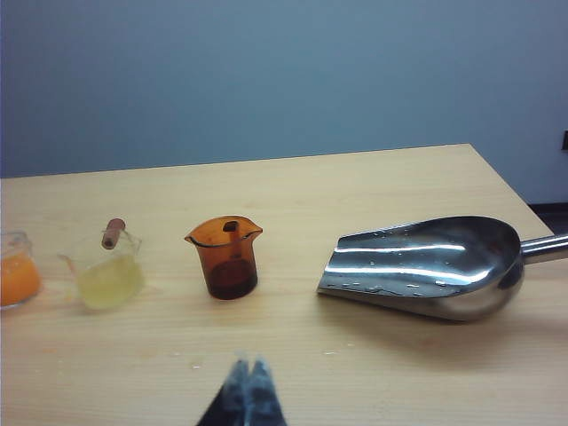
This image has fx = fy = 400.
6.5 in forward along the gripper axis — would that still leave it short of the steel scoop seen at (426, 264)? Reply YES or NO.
YES

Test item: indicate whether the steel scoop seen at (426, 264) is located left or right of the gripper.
right

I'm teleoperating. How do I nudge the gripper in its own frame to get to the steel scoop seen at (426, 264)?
5.0 in to the right; 5.8 in down; 8.7 in forward

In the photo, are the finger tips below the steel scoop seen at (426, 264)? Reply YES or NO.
YES

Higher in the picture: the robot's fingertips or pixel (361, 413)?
the robot's fingertips

